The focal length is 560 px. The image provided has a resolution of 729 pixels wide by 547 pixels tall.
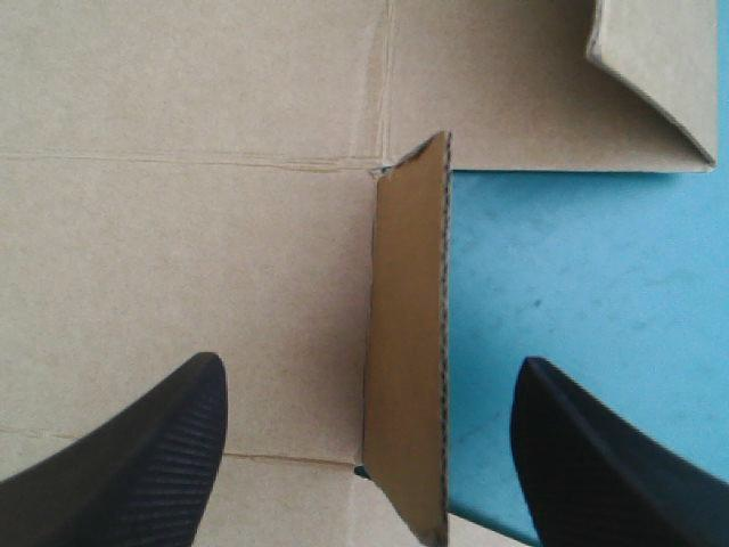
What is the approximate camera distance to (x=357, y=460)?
0.19 m

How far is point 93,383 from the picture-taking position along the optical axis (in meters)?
0.20

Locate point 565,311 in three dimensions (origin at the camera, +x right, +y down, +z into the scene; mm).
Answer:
(67, 21, 187)

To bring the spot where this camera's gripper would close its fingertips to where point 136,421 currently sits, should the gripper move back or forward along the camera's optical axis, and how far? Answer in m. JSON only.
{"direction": "back", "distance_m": 0.033}

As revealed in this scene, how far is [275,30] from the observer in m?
0.20

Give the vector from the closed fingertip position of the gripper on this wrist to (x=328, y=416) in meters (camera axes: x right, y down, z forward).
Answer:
(-0.013, 0.026, 0.070)

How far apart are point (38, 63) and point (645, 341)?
0.777ft

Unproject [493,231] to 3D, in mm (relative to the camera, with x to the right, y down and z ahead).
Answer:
(44, -5, 192)

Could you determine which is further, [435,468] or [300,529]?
[300,529]

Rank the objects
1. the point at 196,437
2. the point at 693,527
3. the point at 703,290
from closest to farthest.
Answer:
the point at 693,527
the point at 196,437
the point at 703,290

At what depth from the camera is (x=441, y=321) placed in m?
0.11

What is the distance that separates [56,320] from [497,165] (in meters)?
0.17

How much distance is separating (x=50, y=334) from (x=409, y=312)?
0.14 m

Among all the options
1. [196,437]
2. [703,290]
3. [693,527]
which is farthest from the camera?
[703,290]

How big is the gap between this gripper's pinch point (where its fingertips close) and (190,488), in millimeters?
40

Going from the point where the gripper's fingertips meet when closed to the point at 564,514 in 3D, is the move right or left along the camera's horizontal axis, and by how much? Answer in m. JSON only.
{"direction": "right", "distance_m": 0.032}

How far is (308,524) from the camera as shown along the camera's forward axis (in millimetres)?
190

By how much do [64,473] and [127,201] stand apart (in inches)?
5.74

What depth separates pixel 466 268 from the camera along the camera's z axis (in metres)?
0.19

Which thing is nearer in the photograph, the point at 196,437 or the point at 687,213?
the point at 196,437

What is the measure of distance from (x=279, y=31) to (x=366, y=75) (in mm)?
36

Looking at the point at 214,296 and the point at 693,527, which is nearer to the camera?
the point at 693,527

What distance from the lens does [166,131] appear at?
20.6cm

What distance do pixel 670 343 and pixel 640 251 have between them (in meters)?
0.03

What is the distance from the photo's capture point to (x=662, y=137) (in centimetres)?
18.9

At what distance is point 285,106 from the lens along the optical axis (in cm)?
20.2

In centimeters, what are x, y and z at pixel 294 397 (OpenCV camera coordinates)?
(-2.4, 5.1, 19.4)
